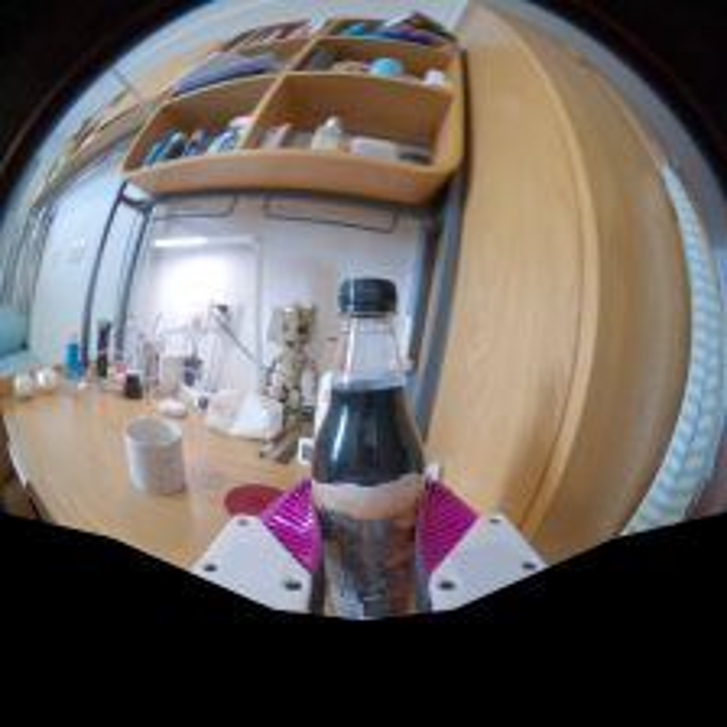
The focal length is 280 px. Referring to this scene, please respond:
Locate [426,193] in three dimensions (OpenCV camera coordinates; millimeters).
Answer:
(127, -349, 501)

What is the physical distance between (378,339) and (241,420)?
0.45 meters

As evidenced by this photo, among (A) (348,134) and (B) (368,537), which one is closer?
(B) (368,537)

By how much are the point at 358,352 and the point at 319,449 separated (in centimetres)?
4.1

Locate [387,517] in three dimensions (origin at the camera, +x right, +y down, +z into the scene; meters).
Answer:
(0.008, 0.059, 0.095)

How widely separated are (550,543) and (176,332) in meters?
0.90

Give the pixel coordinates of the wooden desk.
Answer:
(82, 465)

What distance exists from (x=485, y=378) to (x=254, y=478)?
0.34 meters

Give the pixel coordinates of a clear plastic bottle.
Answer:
(368,439)

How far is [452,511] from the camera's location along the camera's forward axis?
99mm

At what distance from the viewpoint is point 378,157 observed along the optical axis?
0.41 meters

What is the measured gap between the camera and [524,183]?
0.835 feet

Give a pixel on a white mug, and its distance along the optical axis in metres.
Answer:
[157, 455], 0.234 metres

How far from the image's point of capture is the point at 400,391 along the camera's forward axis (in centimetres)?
10.6

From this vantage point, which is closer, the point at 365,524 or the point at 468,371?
the point at 365,524

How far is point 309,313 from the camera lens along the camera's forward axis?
0.54 meters

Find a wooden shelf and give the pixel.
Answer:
(293, 131)

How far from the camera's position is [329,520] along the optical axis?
99 mm

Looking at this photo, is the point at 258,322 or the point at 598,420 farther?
the point at 258,322

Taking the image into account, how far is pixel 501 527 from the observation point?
81mm

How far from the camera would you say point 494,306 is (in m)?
0.33
